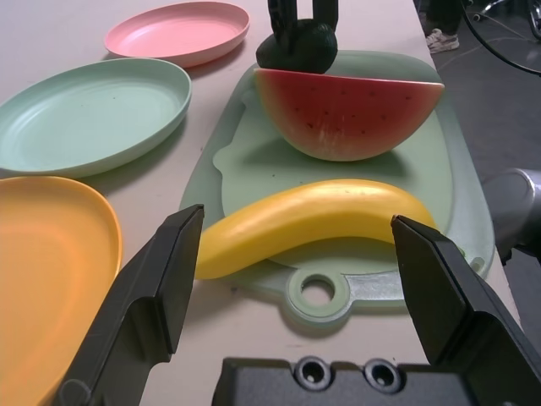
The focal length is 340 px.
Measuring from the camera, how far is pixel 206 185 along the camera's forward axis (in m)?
0.27

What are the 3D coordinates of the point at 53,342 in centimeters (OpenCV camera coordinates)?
(-11.9, 7.5, 18.2)

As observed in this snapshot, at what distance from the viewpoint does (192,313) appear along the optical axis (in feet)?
0.64

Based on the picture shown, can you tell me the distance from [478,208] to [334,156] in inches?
4.18

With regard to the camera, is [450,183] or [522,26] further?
[522,26]

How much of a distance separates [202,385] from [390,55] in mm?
389

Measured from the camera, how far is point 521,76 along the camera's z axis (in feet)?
5.88

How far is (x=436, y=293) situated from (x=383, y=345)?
95 millimetres

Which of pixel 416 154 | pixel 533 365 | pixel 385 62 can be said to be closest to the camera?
pixel 533 365

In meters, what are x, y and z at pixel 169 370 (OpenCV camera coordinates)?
(-0.053, 0.087, 0.174)

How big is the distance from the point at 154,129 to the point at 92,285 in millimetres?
166

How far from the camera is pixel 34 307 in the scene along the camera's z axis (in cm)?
20.0

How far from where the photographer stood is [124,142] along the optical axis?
1.015 feet

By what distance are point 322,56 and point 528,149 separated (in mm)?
1521

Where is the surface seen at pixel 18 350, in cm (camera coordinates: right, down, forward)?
(-13.8, 8.0, 18.2)

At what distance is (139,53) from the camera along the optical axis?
17.45 inches

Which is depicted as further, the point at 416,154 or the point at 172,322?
the point at 416,154

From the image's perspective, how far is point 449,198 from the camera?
0.768 feet

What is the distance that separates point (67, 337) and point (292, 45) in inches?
11.44

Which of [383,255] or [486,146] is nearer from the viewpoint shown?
[383,255]

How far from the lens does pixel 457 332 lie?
0.08 m

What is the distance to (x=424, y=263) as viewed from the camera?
0.10m

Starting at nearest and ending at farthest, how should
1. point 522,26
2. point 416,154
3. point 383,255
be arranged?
point 383,255
point 416,154
point 522,26
